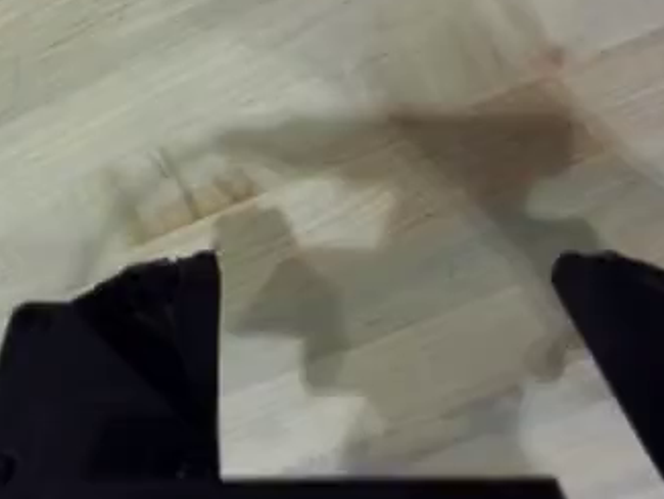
1. Depth of the point at <593, 448> from the viewer, in cm? Answer in a sentence.
The distance between the lens and the point at <593, 448> is 39.5 centimeters.
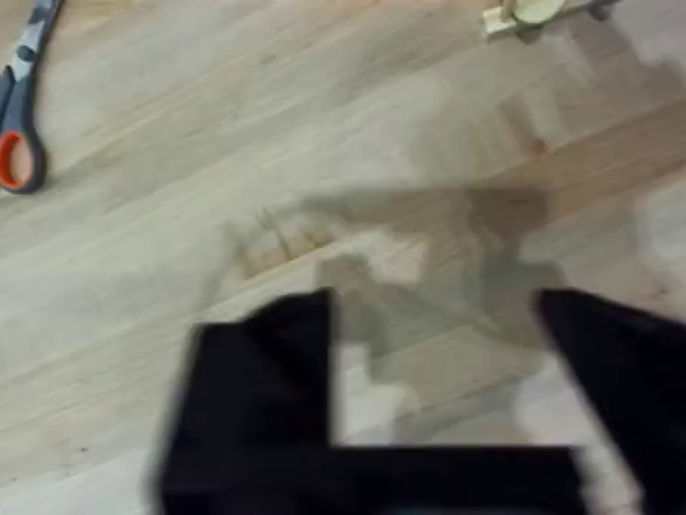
2. Depth of the point at <502, 120> from the viewer, in cm? Answer in a sentence.
The distance between the lens and the point at <502, 120> is 37.9 centimeters.
